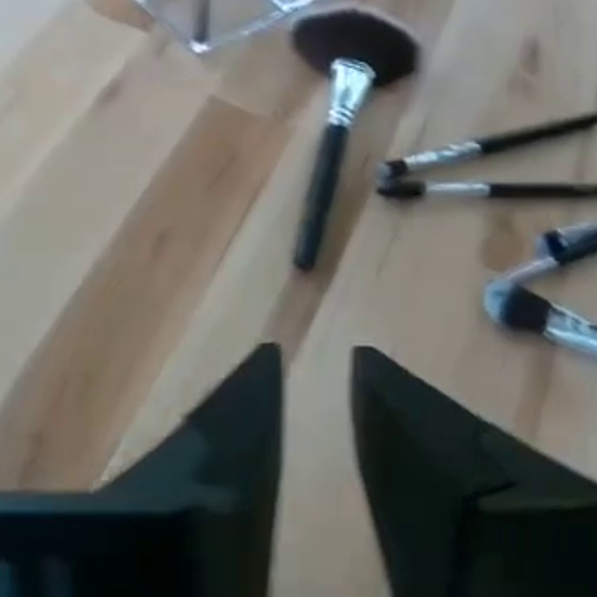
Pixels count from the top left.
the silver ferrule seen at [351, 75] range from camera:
29.9 centimetres
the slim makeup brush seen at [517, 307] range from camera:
24.4 centimetres
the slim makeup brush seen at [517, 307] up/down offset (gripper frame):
down by 4.1 centimetres
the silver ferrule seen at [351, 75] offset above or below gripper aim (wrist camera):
up by 4.7 centimetres
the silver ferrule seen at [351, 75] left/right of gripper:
right
